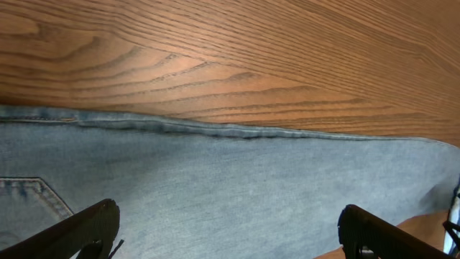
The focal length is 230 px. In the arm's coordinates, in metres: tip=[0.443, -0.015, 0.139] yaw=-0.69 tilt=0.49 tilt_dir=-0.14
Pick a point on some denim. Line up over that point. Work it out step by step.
Denim: pixel (227, 191)
Going straight down, the gripper lands at: (166, 135)
Offset right in the picture ≈ 0.066 m
Offset up in the picture ≈ -0.071 m
Picture right, in the arm's axes = (cos(yaw), sin(yaw)) = (cos(-0.69), sin(-0.69)) = (0.771, -0.637)
Picture up, in the arm's axes = (-sin(yaw), cos(yaw)) = (0.637, 0.771)
Move = offset right × picture right + offset up × picture up = 0.066 × (0.771, -0.637) + (-0.071) × (0.637, 0.771) = (0.006, -0.097) m
New position = tip + move = (0.443, -0.015) + (0.006, -0.097) = (0.449, -0.112) m
Length of the move = √(0.006² + (-0.097)²) = 0.097 m
Lined up before the move (within 0.02 m)? 0.097 ≥ 0.02, so no
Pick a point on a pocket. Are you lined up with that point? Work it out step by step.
Pocket: pixel (36, 208)
Going straight down, the gripper lands at: (166, 135)
Offset right in the picture ≈ -0.110 m
Offset up in the picture ≈ -0.055 m
Picture right, in the arm's axes = (cos(yaw), sin(yaw)) = (cos(-0.69), sin(-0.69)) = (0.771, -0.637)
Picture up, in the arm's axes = (-sin(yaw), cos(yaw)) = (0.637, 0.771)
Move = offset right × picture right + offset up × picture up = -0.110 × (0.771, -0.637) + (-0.055) × (0.637, 0.771) = (-0.120, 0.028) m
New position = tip + move = (0.443, -0.015) + (-0.120, 0.028) = (0.323, 0.013) m
Length of the move = √((-0.120)² + 0.028²) = 0.123 m
Lined up (within 0.02 m)? 0.123 ≥ 0.02, so no
